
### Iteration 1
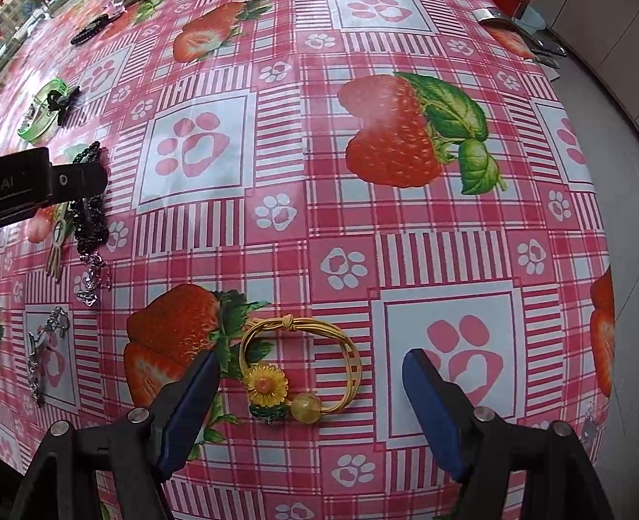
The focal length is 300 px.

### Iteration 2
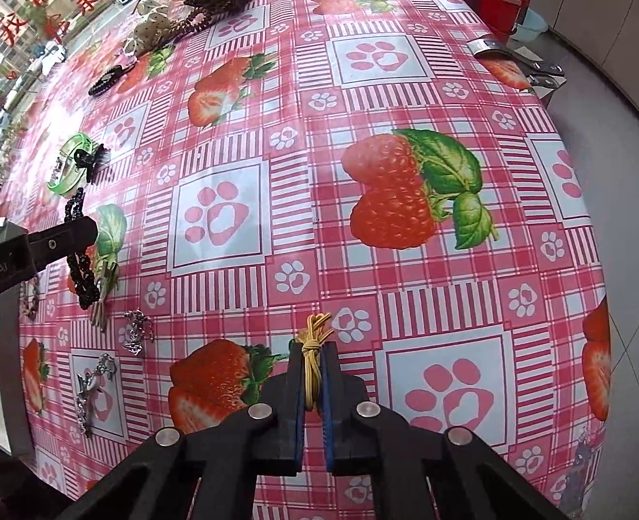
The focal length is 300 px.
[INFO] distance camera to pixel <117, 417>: 165 millimetres
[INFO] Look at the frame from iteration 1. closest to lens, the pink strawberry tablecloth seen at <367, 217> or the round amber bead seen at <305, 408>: The round amber bead
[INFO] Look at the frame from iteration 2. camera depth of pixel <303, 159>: 182 millimetres
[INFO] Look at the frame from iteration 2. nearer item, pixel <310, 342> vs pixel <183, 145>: Pixel <310, 342>
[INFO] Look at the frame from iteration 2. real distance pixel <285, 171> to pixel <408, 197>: 77 millimetres
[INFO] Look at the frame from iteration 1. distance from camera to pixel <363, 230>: 135 millimetres
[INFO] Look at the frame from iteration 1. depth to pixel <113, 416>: 125 millimetres
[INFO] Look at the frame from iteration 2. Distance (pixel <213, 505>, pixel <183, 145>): 238 millimetres
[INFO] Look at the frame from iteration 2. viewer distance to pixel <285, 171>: 184 millimetres
